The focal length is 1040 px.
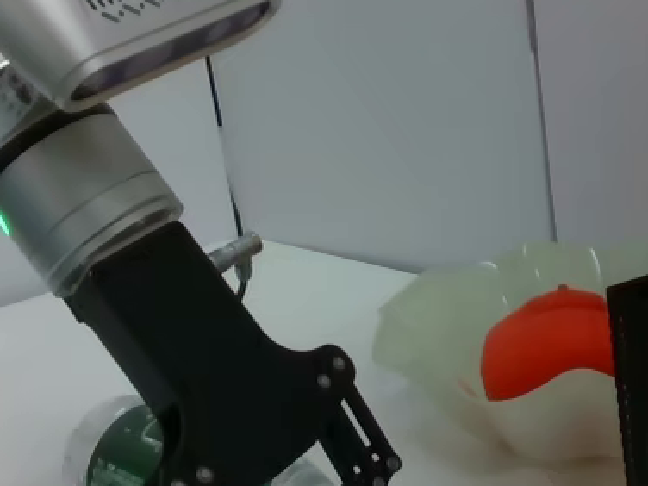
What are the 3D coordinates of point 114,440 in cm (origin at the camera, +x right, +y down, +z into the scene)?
(-8.9, 8.4, 44.8)

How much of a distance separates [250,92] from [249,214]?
12.8cm

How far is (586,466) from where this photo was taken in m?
0.47

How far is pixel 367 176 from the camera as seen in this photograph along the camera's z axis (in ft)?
2.73

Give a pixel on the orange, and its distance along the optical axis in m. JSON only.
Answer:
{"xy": [554, 342], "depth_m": 0.476}

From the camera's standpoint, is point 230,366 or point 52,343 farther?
point 52,343

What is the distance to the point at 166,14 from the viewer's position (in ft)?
0.94

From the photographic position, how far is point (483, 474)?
0.48 m

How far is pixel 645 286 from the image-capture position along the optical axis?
1.205 ft

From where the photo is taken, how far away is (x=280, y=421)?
0.34m

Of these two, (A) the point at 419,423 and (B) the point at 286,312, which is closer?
(A) the point at 419,423

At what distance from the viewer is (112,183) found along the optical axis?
0.34 m

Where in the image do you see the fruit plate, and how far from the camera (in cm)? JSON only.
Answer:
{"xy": [450, 336], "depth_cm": 57.1}

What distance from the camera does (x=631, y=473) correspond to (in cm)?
37.6

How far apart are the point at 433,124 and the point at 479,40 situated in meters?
0.08

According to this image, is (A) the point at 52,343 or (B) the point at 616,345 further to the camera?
(A) the point at 52,343

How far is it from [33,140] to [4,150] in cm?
1.0

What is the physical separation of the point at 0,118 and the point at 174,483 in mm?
130

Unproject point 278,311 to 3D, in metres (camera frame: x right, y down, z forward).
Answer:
(-0.034, 0.051, 0.773)
